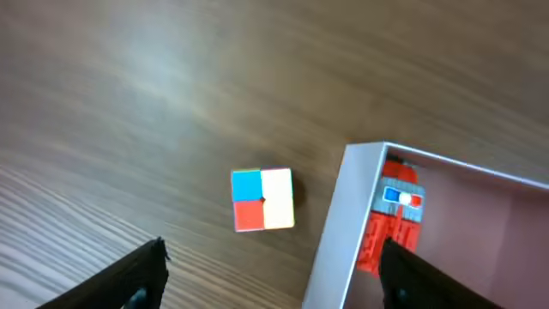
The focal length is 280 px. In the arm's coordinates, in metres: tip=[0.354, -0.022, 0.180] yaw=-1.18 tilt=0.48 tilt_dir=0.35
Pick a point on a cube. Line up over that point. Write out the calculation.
Cube: at (262, 185)
Spot straight below the gripper: (270, 197)
Error right in the picture ≈ -0.007 m
Error up in the picture ≈ 0.009 m
Picture right, in the arm's axes = (cos(yaw), sin(yaw)) = (cos(-1.18), sin(-1.18)) = (0.381, -0.925)
Picture up, in the arm's axes = (-sin(yaw), cos(yaw)) = (0.925, 0.381)
Move = error right × picture right + error up × picture up = -0.007 × (0.381, -0.925) + 0.009 × (0.925, 0.381) = (0.006, 0.010) m
Target = tip + move = (0.354, -0.022) + (0.006, 0.010) = (0.360, -0.012) m
Distance to move = √(0.006² + 0.010²) = 0.012 m
Lined up before moving (within 0.02 m)? 0.012 < 0.02, so yes
